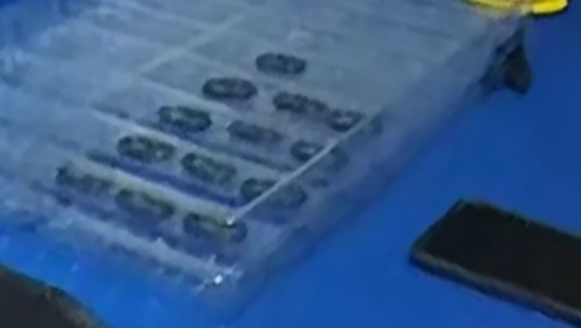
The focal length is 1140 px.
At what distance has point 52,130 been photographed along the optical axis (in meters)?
0.76

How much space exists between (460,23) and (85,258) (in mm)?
384

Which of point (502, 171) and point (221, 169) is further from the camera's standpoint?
point (502, 171)

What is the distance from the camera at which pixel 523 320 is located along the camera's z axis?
26.37 inches

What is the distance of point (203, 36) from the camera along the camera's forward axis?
86.0 cm

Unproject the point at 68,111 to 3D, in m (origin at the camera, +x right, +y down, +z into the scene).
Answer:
(-0.149, -0.036, 0.777)

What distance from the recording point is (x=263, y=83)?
0.82 m

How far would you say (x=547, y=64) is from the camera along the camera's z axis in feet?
3.55

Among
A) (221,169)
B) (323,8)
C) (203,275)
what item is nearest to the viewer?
(203,275)

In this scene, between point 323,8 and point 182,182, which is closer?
point 182,182

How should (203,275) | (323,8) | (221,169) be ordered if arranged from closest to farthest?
1. (203,275)
2. (221,169)
3. (323,8)

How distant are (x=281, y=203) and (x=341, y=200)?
0.05 metres

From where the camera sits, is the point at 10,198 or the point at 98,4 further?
the point at 98,4

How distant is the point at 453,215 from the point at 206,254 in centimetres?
14.9

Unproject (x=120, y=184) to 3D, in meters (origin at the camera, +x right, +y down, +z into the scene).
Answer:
(-0.102, 0.012, 0.695)

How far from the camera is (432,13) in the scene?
0.95 m

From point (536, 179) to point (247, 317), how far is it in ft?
1.50

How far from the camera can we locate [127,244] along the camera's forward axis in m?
0.68

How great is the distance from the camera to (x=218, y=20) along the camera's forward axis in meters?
0.88

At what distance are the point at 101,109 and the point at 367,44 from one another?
223 mm

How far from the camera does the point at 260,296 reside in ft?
2.24

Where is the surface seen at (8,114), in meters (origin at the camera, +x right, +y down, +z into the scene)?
(-0.191, -0.034, 0.784)

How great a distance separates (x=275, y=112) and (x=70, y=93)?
0.462 feet
